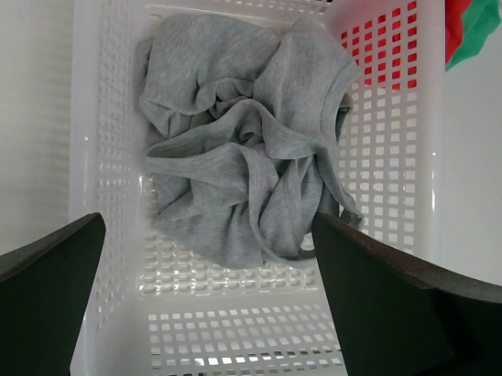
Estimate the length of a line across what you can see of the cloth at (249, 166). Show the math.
Actual size ≈ 20.5 cm
Edges: (248, 24), (251, 266)
Size in pixels = √((251 − 248)² + (266 − 24)²) = 242 px
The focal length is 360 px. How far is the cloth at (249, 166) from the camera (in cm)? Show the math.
Depth = focal length × actual size / size in pixels = 360 × 20.5 / 242 = 30.5 cm
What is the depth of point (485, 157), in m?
0.408
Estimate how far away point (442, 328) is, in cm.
6.7
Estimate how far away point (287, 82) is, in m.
0.278
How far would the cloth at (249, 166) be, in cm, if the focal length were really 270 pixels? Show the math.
Depth = focal length × actual size / size in pixels = 270 × 20.5 / 242 = 22.9 cm
